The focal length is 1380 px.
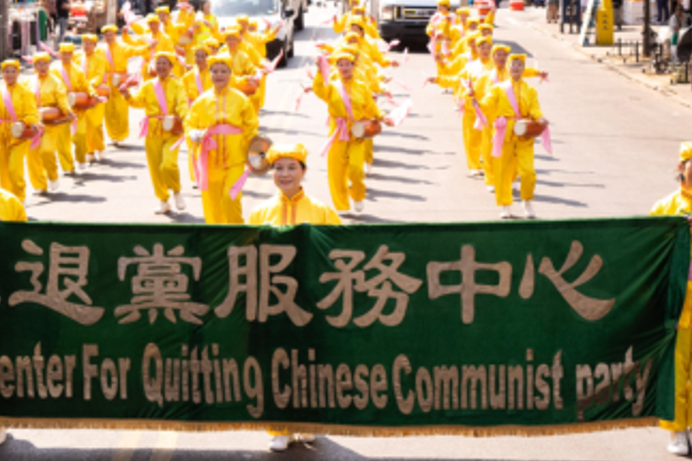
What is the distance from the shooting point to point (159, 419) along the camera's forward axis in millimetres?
7326

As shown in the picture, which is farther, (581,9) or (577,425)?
(581,9)

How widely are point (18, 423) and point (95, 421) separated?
0.42 metres

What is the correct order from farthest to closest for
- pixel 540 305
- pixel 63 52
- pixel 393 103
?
1. pixel 393 103
2. pixel 63 52
3. pixel 540 305

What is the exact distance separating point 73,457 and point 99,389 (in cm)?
40

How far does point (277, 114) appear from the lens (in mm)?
22822

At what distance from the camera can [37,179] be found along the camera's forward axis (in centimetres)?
1555

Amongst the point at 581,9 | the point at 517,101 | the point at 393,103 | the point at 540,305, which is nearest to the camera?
the point at 540,305

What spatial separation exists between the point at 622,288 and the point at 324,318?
1554mm

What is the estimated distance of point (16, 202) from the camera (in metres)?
7.80

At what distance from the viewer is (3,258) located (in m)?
7.32

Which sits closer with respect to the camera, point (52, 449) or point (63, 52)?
point (52, 449)

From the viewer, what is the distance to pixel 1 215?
7.76 metres

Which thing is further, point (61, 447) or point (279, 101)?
point (279, 101)

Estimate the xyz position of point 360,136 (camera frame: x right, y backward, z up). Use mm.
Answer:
(147, -13573, 927)

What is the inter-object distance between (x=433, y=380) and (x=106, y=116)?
522 inches

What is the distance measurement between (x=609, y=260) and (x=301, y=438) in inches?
75.8

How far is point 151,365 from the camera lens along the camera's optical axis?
732cm

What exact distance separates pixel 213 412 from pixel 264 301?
651mm

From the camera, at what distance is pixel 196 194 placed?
15.7 m

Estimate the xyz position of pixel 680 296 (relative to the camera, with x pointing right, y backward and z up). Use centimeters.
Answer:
(172, -725, -34)

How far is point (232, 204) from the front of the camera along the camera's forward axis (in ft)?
38.7

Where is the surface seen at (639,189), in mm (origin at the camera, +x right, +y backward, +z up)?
(3325, -15891, 467)
